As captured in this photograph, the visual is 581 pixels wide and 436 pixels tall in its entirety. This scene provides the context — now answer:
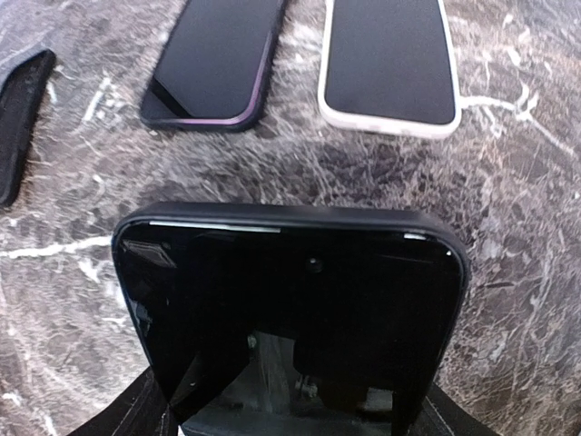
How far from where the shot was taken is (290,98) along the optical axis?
0.531 ft

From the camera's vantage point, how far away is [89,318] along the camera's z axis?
0.151 meters

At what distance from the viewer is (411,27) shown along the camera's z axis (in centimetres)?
15.0

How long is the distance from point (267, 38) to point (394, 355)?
0.556 feet

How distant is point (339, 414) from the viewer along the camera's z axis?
0.230 ft

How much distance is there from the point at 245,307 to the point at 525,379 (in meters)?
0.156

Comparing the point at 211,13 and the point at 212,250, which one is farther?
the point at 211,13

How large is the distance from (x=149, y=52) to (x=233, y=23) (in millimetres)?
68

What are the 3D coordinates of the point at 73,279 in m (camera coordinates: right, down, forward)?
(-0.126, 0.037, 0.158)

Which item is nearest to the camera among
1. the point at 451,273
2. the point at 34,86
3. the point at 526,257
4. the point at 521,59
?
the point at 451,273

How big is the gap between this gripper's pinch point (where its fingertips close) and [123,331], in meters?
0.102

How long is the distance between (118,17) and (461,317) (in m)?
0.328

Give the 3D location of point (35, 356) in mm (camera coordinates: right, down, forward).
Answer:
(-167, 93, 150)

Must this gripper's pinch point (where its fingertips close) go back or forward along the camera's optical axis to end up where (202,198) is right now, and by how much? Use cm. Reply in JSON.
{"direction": "forward", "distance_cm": 6.2}

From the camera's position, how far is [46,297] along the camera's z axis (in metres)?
0.158

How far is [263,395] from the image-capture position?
0.071 metres

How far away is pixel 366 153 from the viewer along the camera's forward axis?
0.490ft

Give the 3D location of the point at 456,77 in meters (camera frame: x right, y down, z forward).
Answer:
(0.094, -0.076, 0.138)

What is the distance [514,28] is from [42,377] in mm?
414

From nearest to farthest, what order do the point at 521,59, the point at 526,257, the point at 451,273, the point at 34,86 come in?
1. the point at 451,273
2. the point at 526,257
3. the point at 521,59
4. the point at 34,86

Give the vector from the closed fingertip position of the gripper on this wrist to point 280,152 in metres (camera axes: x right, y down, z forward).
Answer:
(-0.001, -0.086, 0.062)

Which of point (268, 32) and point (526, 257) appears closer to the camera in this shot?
point (526, 257)

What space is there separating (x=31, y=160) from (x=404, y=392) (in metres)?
0.271

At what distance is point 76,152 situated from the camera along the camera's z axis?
0.178 m

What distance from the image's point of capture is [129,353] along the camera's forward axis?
0.470 ft

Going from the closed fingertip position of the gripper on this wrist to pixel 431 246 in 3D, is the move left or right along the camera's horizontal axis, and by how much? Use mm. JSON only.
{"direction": "right", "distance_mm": 27}

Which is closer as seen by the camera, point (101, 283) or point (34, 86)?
point (101, 283)
